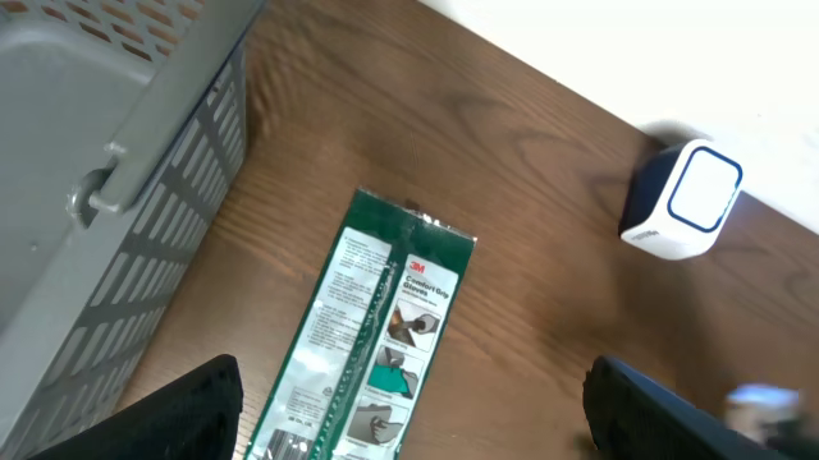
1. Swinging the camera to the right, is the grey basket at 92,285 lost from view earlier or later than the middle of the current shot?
earlier
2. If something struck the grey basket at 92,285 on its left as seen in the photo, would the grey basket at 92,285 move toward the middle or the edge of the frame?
the middle
